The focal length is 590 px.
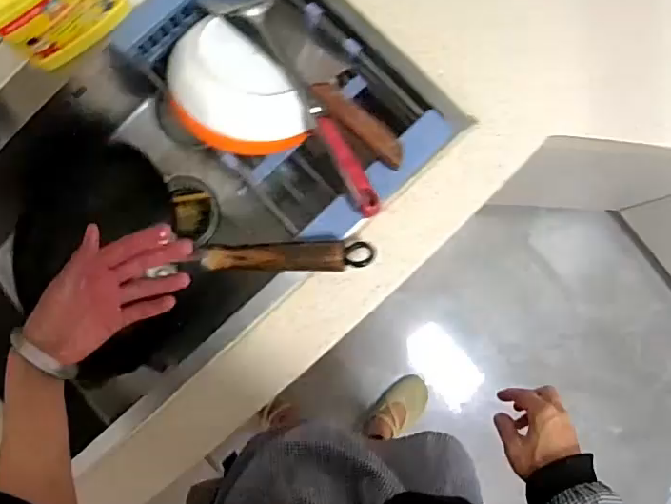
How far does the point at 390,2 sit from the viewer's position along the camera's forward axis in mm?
670

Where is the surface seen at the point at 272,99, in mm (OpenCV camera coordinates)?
(-69, -166, 621)

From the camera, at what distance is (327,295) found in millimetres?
633

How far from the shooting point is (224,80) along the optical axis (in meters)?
0.611

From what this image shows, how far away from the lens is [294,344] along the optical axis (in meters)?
0.638

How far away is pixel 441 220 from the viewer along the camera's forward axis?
642mm

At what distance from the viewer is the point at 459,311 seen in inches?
56.88

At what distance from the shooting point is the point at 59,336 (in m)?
0.441

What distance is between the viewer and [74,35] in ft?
1.967

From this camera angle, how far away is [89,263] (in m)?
0.453
